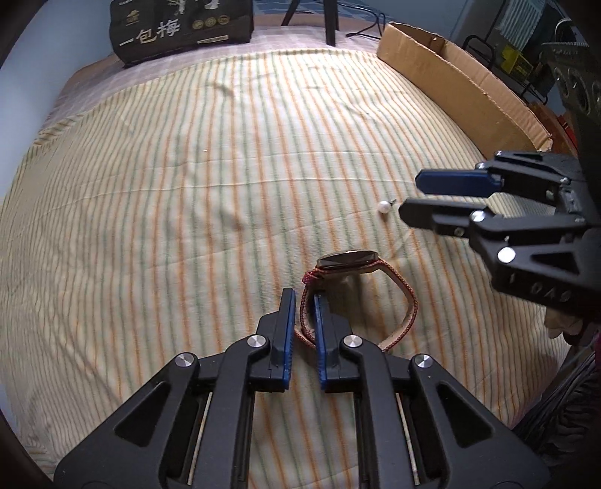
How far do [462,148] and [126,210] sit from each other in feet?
1.013

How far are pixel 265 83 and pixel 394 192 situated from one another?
0.165m

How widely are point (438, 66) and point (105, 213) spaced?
0.351 m

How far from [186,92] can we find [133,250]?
0.557 feet

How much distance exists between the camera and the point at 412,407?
0.050 meters

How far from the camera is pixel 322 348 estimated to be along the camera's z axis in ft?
0.249

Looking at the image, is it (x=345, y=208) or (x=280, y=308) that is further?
(x=345, y=208)

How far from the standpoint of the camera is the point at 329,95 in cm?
19.5

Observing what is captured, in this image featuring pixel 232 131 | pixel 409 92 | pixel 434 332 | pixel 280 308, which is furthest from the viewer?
pixel 409 92

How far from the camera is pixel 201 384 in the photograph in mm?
58

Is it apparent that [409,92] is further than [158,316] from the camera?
Yes

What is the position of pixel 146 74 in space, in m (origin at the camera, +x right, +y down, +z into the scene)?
(-0.213, -0.223, 0.204)

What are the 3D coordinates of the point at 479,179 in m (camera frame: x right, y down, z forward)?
(0.109, -0.035, 0.108)

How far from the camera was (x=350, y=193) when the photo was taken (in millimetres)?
150

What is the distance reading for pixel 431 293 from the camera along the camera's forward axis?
0.130 metres

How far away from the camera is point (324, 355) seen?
0.239 feet

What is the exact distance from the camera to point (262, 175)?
0.150 meters

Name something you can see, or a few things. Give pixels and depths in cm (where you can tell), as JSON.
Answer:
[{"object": "red woven strap", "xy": [407, 301]}, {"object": "watch", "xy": [349, 260], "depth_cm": 11.3}, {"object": "small pearl earring", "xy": [383, 207], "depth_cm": 14.4}]
